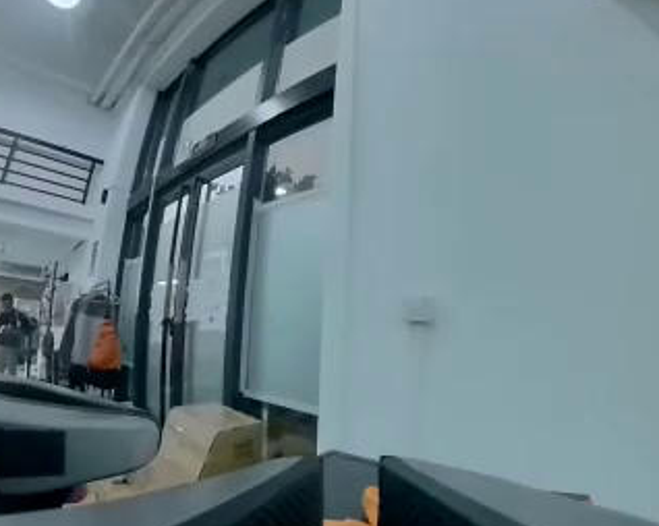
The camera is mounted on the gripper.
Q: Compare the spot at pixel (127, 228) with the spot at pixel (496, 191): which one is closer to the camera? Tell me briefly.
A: The spot at pixel (496, 191), by the look of it.
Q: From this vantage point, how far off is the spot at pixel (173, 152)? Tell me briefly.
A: Roughly 3.21m from the viewpoint.
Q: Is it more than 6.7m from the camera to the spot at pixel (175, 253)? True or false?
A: false
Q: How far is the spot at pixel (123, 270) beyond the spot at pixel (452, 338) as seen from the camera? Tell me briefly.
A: Roughly 2.61m farther from the camera.
